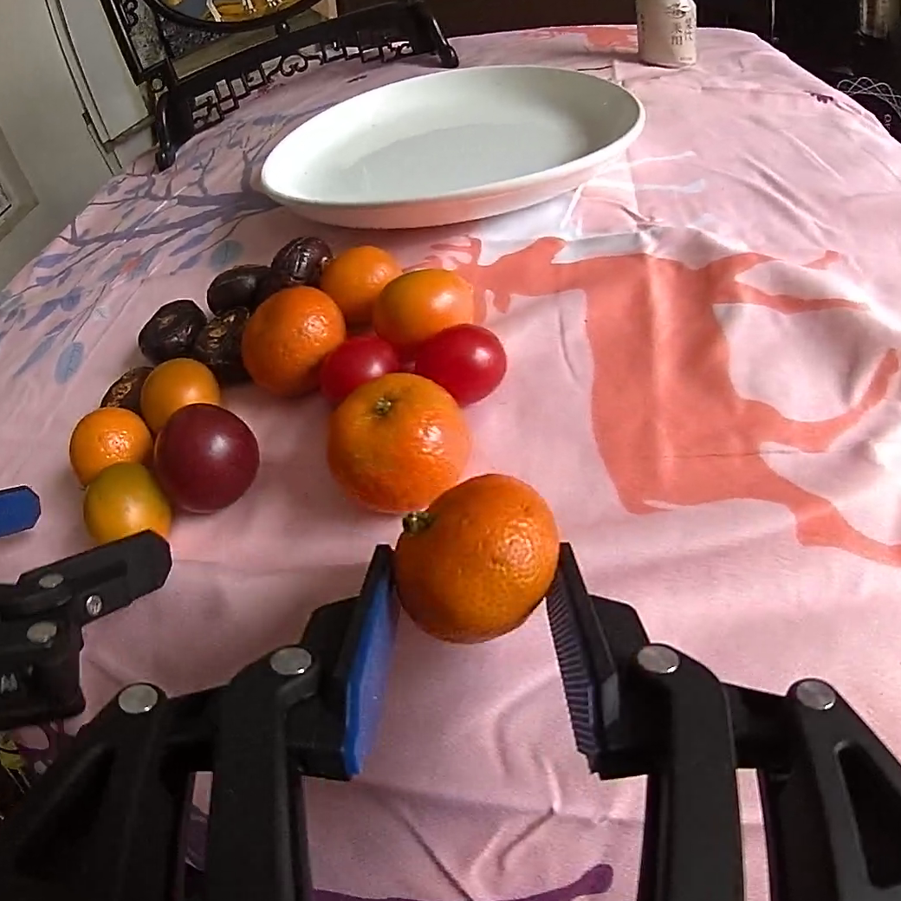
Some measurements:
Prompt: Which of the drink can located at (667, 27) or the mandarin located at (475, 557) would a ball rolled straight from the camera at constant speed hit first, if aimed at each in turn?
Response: The mandarin

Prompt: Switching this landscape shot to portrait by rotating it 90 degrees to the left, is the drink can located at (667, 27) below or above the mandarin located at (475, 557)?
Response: Above

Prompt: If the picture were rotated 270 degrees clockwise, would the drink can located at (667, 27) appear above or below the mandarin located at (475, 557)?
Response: Above

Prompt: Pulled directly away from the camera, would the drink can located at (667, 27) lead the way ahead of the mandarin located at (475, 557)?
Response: Yes

